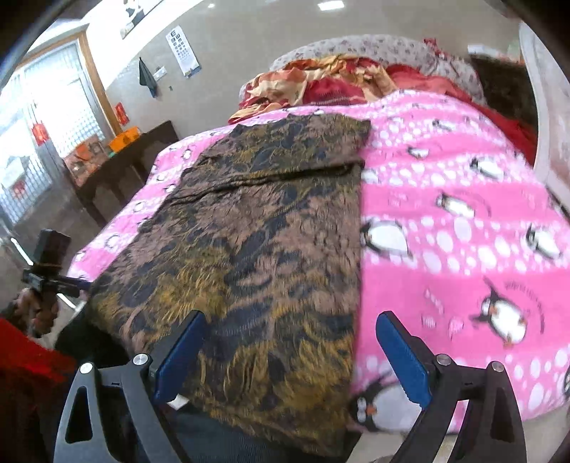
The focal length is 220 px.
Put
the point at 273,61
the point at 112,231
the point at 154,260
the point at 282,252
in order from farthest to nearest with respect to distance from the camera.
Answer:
the point at 273,61
the point at 112,231
the point at 154,260
the point at 282,252

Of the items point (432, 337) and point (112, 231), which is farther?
point (112, 231)

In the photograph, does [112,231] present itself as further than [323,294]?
Yes

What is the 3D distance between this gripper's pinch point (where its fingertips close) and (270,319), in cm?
4.1

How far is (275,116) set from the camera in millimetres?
528

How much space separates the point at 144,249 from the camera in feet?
1.071

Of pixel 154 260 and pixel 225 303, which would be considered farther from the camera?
pixel 154 260

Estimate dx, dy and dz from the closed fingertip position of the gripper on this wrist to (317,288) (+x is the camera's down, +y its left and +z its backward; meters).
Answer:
(-0.004, -0.026, -0.044)

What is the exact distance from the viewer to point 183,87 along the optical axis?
50.79 inches

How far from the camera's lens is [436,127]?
0.931ft

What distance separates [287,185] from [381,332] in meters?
0.261

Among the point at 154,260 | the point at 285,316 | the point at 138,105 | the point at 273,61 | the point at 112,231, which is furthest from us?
the point at 138,105

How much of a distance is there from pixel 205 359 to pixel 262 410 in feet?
0.205

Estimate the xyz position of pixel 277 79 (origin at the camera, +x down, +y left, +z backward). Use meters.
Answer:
(-0.733, 0.028, -0.749)

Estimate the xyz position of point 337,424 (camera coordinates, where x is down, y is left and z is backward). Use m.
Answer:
(0.110, -0.034, -0.102)

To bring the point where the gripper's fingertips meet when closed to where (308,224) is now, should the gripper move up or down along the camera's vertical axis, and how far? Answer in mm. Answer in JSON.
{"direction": "up", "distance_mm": 62}

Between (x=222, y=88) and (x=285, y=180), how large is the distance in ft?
4.911

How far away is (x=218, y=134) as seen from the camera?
1.805 feet

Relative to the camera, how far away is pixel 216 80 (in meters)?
1.221

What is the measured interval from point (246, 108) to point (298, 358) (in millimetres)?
847

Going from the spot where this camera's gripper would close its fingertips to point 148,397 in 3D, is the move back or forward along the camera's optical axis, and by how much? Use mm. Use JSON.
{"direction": "back", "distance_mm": 83}

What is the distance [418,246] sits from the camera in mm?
174

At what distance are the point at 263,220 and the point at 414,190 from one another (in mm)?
195

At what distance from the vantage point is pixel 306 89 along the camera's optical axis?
30.21 inches

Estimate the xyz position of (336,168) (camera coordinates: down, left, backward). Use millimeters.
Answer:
(-119, -78, -307)

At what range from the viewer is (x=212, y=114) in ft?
4.759

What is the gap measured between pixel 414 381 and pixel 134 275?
34.3cm
